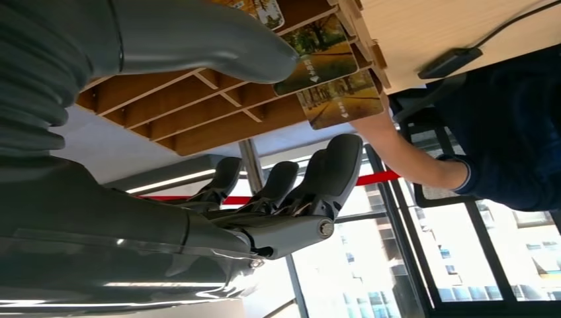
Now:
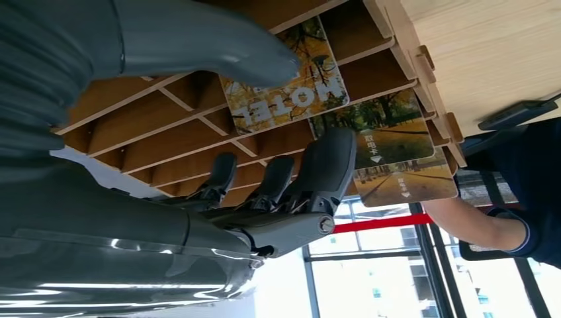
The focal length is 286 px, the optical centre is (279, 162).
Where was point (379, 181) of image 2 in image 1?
[323, 106]
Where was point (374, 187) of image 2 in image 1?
[320, 111]
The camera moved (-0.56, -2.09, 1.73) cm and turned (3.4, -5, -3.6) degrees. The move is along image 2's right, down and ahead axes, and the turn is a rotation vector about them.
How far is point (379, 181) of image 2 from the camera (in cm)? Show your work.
In image 1: (323, 106)
Lens distortion: small
With the camera's turn undone = (323, 106) rotated by (-3.4, 5, 3.6) degrees = (351, 126)
Disparity in y = 126 - 181 = -55 px
Pixels from centre = 126 - 162 = -36 px
Depth = (focal length × move down - pixels from centre × move ahead) / disparity = (286 × (-2.09) - (-36) × 1.73) / (-55) = (-597.74 - (-62.28)) / (-55) = -535.46 / (-55) = 9.7 cm
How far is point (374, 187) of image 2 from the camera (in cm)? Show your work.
In image 1: (320, 111)
Lens distortion: small
With the camera's turn undone = (320, 111) rotated by (-3.4, 5, 3.6) degrees = (348, 131)
Disparity in y = 131 - 187 = -56 px
Pixels from centre = 131 - 162 = -31 px
Depth = (focal length × move down - pixels from centre × move ahead) / disparity = (286 × (-2.09) - (-31) × 1.73) / (-56) = (-597.74 - (-53.63)) / (-56) = -544.11 / (-56) = 9.7 cm
